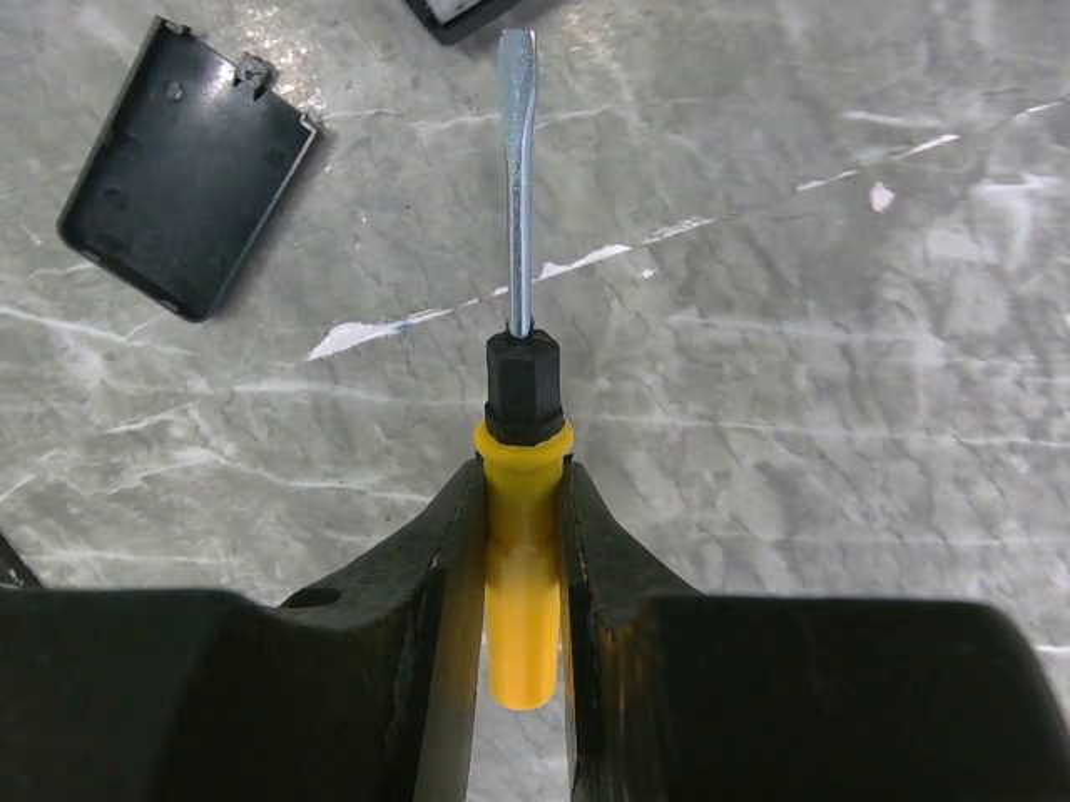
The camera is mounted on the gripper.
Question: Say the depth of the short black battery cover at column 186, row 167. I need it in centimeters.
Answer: 15.1 cm

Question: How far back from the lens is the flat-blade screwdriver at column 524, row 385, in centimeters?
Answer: 11.6 cm

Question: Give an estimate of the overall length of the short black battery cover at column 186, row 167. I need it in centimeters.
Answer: 6.1 cm

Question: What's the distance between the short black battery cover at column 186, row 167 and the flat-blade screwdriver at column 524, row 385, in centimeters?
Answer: 10.1 cm

